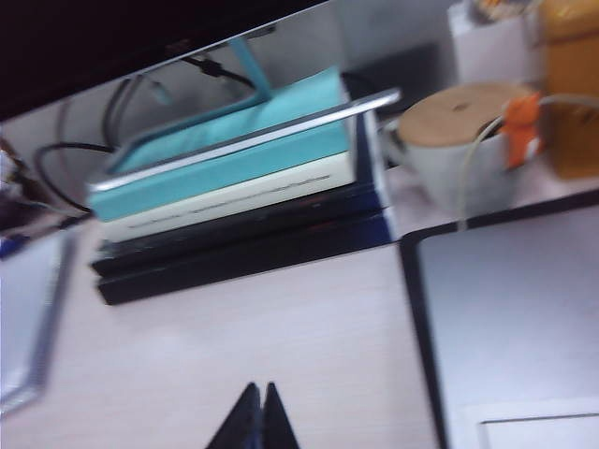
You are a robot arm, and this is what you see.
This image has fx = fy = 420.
left or right of the jaws: the lidded mug near 459,140

right

Determine if the end effector, advanced 13 inches along its pointing direction, would still be short of the lidded mug near 459,140. Answer yes or no.

no

